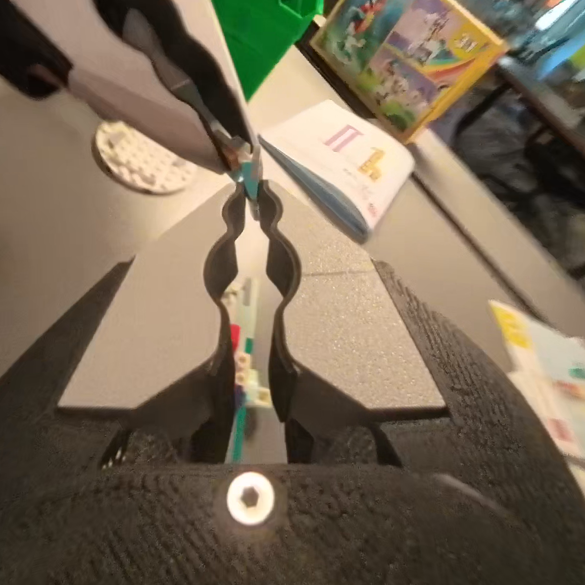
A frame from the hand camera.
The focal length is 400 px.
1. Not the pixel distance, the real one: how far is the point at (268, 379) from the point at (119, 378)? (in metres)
It comes to 0.15 metres.
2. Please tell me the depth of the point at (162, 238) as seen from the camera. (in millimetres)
It's about 100 millimetres away.
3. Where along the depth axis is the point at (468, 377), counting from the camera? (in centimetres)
The point at (468, 377) sits about 8 centimetres away.
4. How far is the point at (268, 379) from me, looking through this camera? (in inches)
Somewhere near 8 inches.
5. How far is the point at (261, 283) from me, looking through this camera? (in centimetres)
Its depth is about 24 centimetres.
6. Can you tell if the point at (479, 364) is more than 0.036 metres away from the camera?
yes
